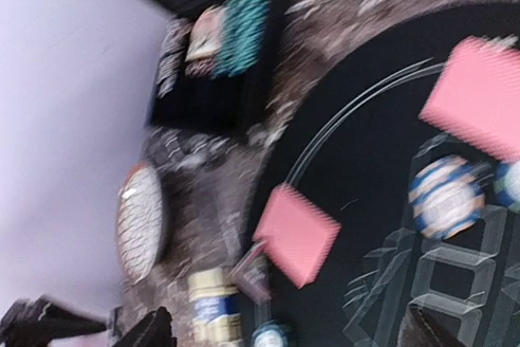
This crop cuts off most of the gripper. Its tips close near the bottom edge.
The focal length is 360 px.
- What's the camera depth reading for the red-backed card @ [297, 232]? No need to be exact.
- Approximately 13 inches
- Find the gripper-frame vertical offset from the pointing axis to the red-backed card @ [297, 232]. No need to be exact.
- Down: 5 inches
